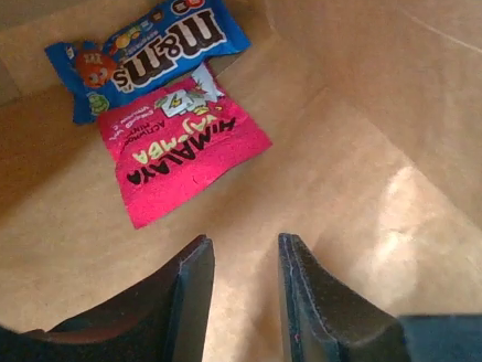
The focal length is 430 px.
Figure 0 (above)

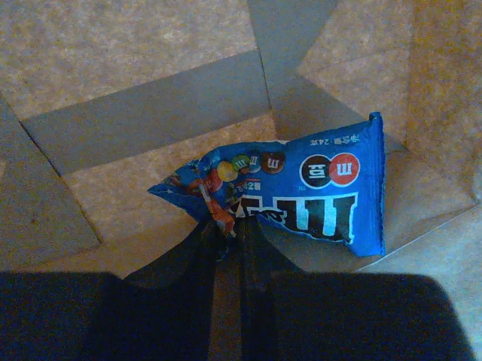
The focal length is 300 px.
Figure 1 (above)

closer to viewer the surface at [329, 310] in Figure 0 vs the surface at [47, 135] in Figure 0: The surface at [329, 310] in Figure 0.
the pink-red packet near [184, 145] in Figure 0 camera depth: 0.256 metres.
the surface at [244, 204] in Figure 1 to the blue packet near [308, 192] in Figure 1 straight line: 0.029 metres.
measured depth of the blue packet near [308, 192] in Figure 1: 0.119 metres.
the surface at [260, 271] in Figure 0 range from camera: 0.192 metres.
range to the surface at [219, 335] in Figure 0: 0.183 metres.
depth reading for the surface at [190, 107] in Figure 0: 0.276 metres.
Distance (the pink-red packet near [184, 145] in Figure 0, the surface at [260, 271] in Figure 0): 0.097 metres.
